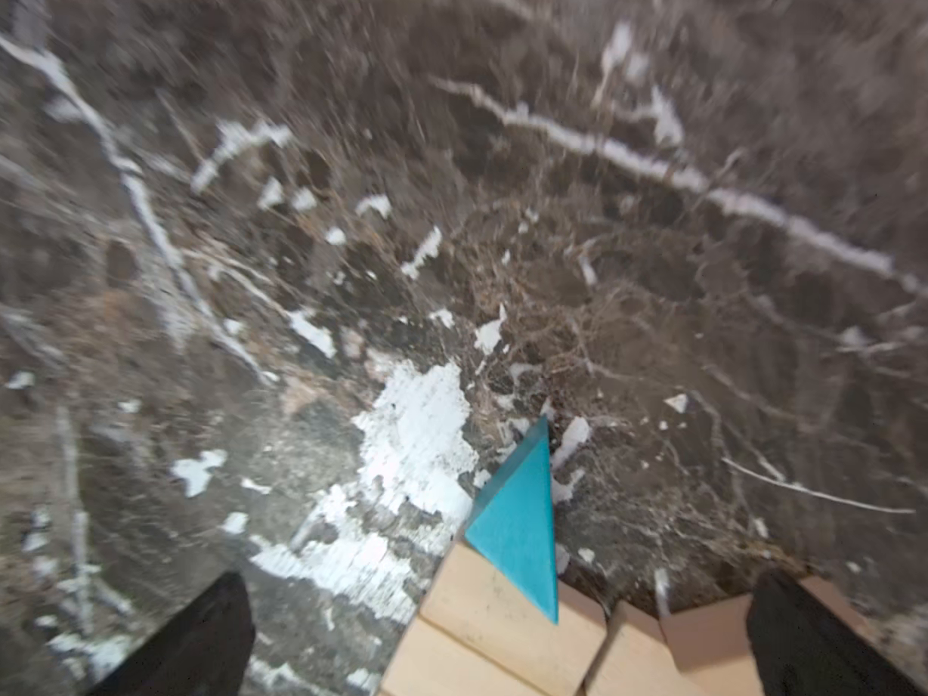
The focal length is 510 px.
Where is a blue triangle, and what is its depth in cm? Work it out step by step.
Pixel: (512, 521)
Opposite edges: (466, 524), (552, 519)
Span in pixels = √((552 − 466)² + (524 − 519)²) = 86 px
True span ≈ 2.8 cm
Distance = focal length × true span ÷ span in pixels = 510 × 2.8 ÷ 86 = 16.6 cm
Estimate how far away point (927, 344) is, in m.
0.176
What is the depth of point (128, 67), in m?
0.196
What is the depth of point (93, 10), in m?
0.196
